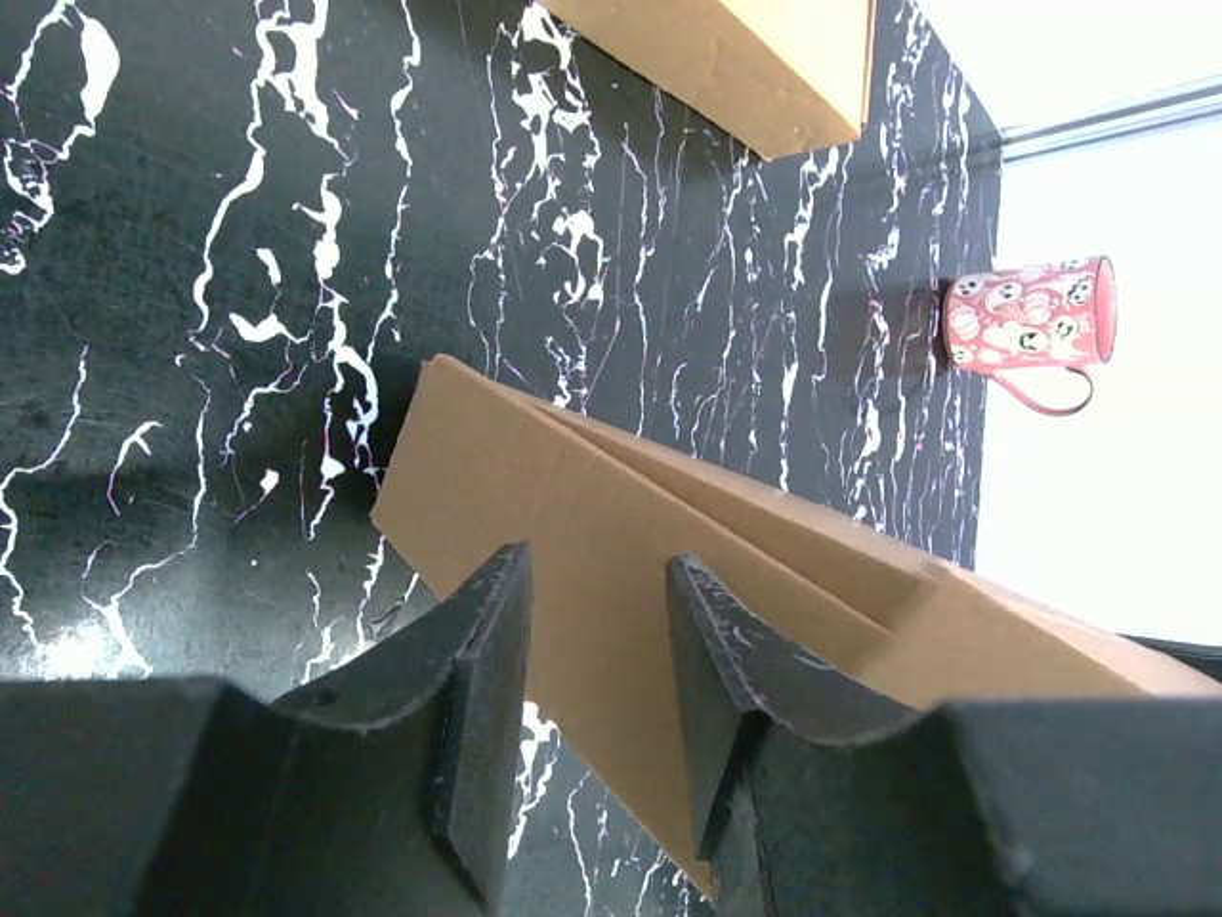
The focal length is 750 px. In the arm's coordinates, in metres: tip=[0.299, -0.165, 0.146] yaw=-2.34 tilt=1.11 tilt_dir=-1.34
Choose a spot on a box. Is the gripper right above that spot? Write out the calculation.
Box: at (493, 467)
Where the gripper would land: (297, 518)
Offset right in the picture ≈ 0.029 m
Offset up in the picture ≈ 0.018 m
Picture right, in the arm's axes = (cos(yaw), sin(yaw)) = (cos(-2.34), sin(-2.34)) = (-0.696, -0.718)
Picture up, in the arm's axes = (-sin(yaw), cos(yaw)) = (0.718, -0.696)
Move = offset right × picture right + offset up × picture up = 0.029 × (-0.696, -0.718) + 0.018 × (0.718, -0.696) = (-0.007, -0.033) m
New position = tip + move = (0.299, -0.165) + (-0.007, -0.033) = (0.292, -0.198) m
Length of the move = √((-0.007)² + (-0.033)²) = 0.034 m
Lined up (within 0.02 m)? 0.034 ≥ 0.02, so no
